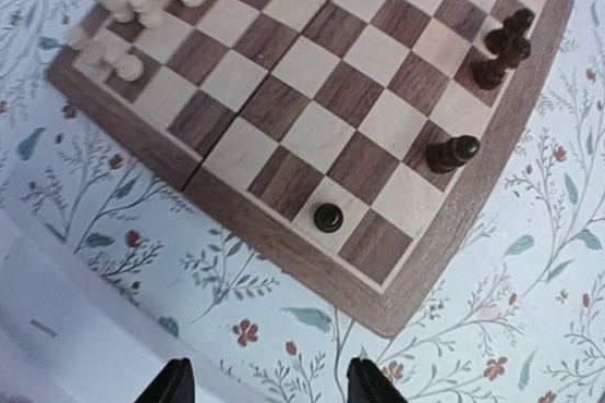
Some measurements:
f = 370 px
From what the wrist cam shows, up or down to be dead-on the board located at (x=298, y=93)? up
Left/right offset of the board with respect to the end effector? right by 1.5 centimetres
How far is the dark pawn located at (x=450, y=155) from the end of the gripper fingers? about 13.0 centimetres
Along the gripper's pointing direction, would the board lie beyond a 8 centimetres advance? True or false? true
